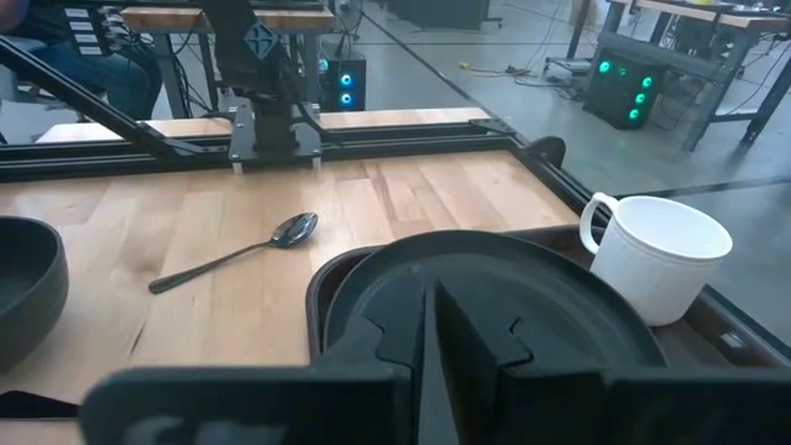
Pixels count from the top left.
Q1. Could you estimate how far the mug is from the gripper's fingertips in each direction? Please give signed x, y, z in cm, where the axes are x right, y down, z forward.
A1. 19.3, 0.6, 19.7

